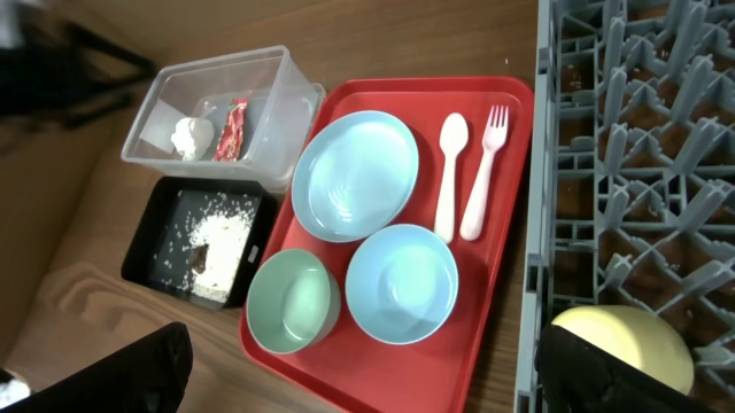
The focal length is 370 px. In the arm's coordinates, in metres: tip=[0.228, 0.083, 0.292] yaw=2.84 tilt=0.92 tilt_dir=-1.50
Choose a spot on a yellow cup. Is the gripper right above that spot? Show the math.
Yellow cup: at (626, 343)
Spot straight below the gripper: (504, 360)
Offset right in the picture ≈ 0.083 m
Offset up in the picture ≈ 0.007 m
Picture right, in the arm's axes = (cos(yaw), sin(yaw)) = (cos(2.84), sin(2.84)) = (-0.955, 0.297)
Picture up, in the arm's axes = (-sin(yaw), cos(yaw)) = (-0.297, -0.955)
Move = offset right × picture right + offset up × picture up = 0.083 × (-0.955, 0.297) + 0.007 × (-0.297, -0.955) = (-0.081, 0.018) m
Goal = tip + move = (0.228, 0.083) + (-0.081, 0.018) = (0.147, 0.101) m
Distance to move = √((-0.081)² + 0.018²) = 0.083 m
Lined up (within 0.02 m)? 0.083 ≥ 0.02, so no
